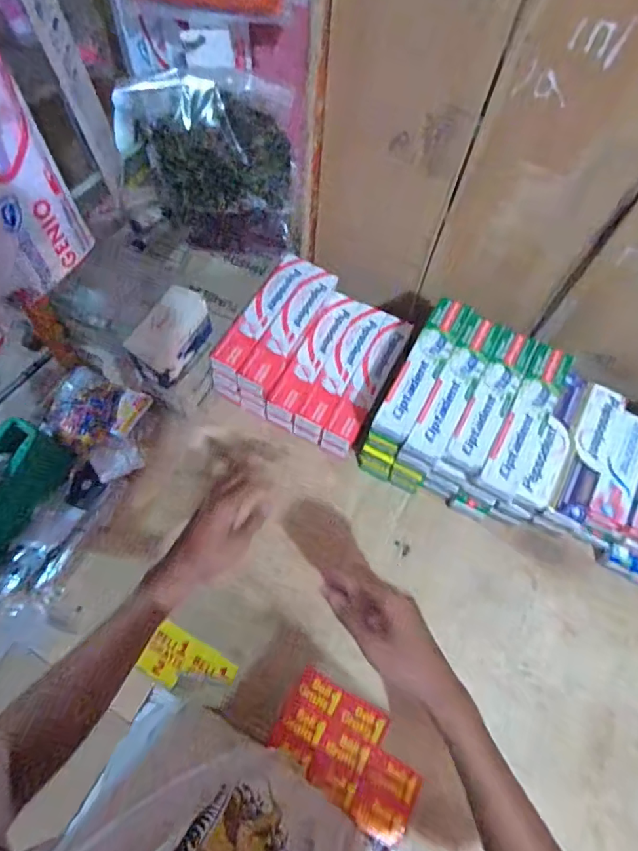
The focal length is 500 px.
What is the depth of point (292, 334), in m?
0.72
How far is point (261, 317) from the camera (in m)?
0.73
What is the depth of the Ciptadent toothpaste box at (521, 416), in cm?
63.7
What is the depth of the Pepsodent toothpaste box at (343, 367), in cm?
75.2
